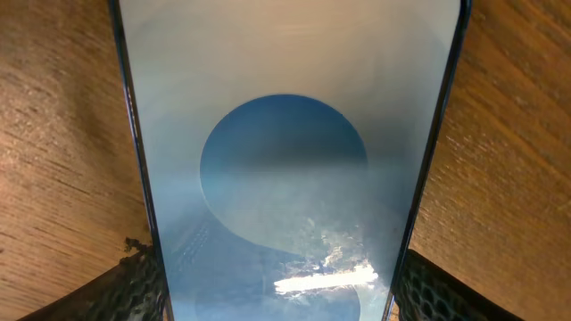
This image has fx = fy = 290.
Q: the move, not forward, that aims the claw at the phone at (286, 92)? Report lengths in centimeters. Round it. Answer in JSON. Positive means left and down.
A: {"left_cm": 0, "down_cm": -6}
